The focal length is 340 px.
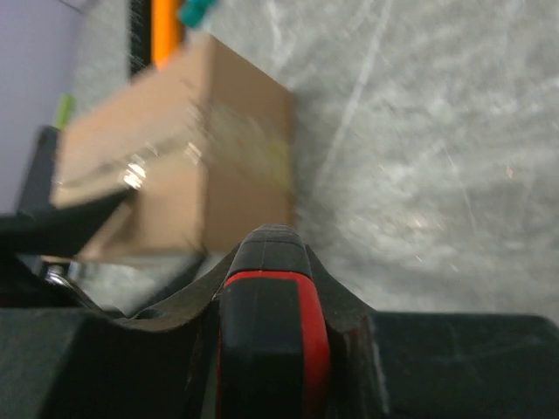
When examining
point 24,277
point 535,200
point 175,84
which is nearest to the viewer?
point 535,200

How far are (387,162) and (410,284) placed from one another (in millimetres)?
91

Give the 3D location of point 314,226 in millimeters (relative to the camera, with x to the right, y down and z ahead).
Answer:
(24, 16, 293)

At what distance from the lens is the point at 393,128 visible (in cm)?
26.3

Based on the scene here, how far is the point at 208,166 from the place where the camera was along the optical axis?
24.1 cm

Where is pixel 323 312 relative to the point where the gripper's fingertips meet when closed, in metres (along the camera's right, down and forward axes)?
(0.014, 0.005, -0.073)

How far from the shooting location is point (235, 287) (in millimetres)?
77

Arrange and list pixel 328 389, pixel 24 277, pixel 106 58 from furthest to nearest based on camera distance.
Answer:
pixel 106 58 > pixel 24 277 > pixel 328 389

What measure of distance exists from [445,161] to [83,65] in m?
0.764

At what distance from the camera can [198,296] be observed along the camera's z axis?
8.8 cm

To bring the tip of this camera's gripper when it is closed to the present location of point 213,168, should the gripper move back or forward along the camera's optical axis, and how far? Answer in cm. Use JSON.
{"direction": "forward", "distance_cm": 9.5}

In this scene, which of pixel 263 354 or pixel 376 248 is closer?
pixel 263 354

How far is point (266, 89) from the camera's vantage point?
0.304 metres

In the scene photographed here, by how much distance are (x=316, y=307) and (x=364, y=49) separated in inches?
10.84

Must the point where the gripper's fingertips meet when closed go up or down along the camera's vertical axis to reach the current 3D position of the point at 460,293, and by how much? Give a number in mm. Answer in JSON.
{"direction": "down", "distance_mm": 36}

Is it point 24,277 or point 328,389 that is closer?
point 328,389

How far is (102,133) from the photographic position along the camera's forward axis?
333 millimetres

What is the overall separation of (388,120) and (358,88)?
0.043 meters

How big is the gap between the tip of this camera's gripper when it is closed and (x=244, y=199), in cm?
11.7

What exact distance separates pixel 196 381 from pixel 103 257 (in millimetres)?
275

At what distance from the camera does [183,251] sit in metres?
0.237

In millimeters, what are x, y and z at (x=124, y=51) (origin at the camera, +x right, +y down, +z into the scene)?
(-282, -273, 594)

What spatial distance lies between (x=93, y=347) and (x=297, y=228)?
0.880 feet

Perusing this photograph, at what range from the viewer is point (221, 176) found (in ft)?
0.813

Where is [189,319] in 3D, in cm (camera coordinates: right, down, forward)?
(-1.9, 2.2, 6.8)

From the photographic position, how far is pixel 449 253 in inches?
8.84
